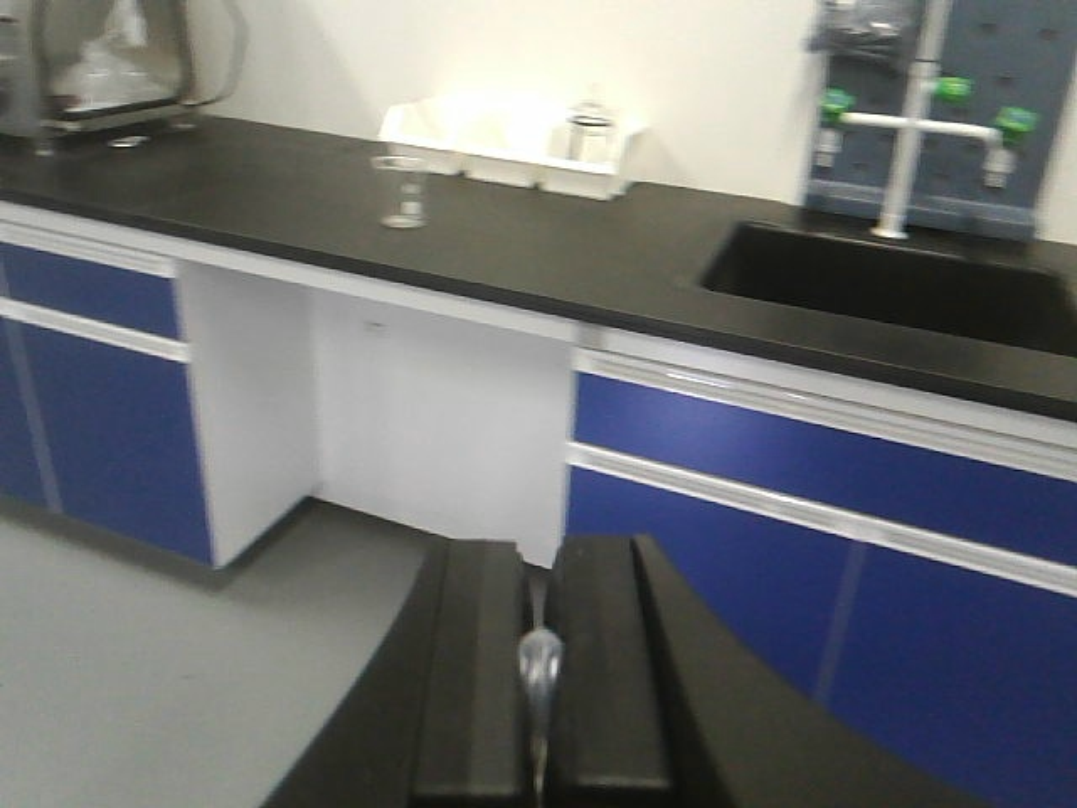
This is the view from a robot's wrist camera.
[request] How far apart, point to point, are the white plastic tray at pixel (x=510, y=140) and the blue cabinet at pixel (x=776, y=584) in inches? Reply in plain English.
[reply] The distance is about 41.6 inches.
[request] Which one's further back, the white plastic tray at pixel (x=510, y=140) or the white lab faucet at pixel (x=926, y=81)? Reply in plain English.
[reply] The white plastic tray is further away.
